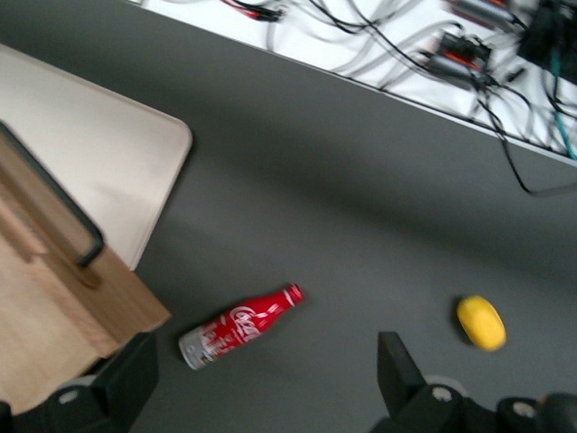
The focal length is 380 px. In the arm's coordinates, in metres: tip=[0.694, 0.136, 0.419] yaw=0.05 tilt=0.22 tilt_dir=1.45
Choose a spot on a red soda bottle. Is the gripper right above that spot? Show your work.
Red soda bottle: pixel (247, 321)
Spot straight below the gripper: (272, 269)
Gap right in the picture ≈ -0.038 m
Gap up in the picture ≈ -0.070 m
Picture right, in the arm's axes = (cos(yaw), sin(yaw)) = (cos(0.05), sin(0.05)) = (0.999, 0.050)
Picture up, in the arm's axes = (-sin(yaw), cos(yaw)) = (-0.050, 0.999)
Move = gap right × picture right + gap up × picture up = -0.038 × (0.999, 0.050) + (-0.070) × (-0.050, 0.999) = (-0.034, -0.072) m
Goal = tip + move = (0.694, 0.136) + (-0.034, -0.072) = (0.660, 0.064) m
Distance to move = √((-0.034)² + (-0.072)²) = 0.080 m
Lined up (within 0.02 m)? 0.080 ≥ 0.02, so no
